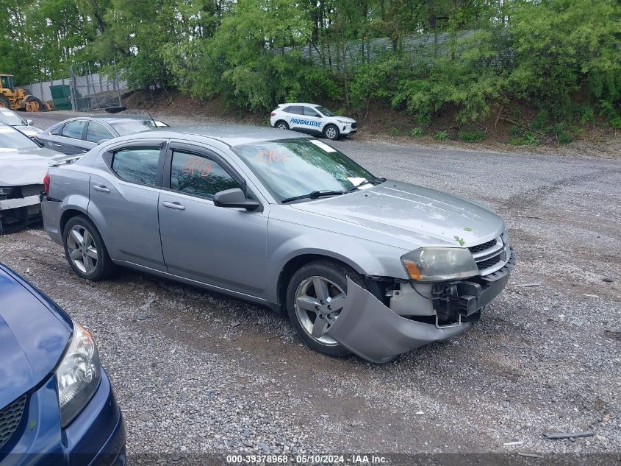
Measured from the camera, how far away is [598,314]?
472 cm

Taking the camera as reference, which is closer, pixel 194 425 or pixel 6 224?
pixel 194 425

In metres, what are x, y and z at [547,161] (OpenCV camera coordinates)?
(7.17, -2.15, 15.77)

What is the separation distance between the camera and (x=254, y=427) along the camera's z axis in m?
3.18

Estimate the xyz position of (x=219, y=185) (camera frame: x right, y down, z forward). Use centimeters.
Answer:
(-79, -41, 450)

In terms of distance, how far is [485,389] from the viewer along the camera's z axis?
357 centimetres

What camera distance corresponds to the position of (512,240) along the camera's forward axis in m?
7.16

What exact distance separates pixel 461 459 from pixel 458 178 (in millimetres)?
10306

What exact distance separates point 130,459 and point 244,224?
191 cm

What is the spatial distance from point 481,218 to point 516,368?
1.22 m

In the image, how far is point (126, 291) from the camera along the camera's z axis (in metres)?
5.36

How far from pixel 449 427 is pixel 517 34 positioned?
64.1 feet

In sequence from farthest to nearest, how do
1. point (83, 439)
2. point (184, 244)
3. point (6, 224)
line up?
point (6, 224) → point (184, 244) → point (83, 439)

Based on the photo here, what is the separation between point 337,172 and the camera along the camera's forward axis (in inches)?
193

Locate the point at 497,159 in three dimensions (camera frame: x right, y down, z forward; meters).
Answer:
(5.83, -2.29, 16.23)

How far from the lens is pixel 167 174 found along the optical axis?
15.8ft

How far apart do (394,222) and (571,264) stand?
11.0ft

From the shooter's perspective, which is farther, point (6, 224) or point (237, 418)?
point (6, 224)

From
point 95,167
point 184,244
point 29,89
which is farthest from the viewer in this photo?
point 29,89

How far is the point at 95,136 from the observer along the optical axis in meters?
10.7

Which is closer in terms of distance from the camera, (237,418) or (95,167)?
(237,418)

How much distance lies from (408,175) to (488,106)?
9.54 m

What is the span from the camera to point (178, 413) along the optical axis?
3.32 metres
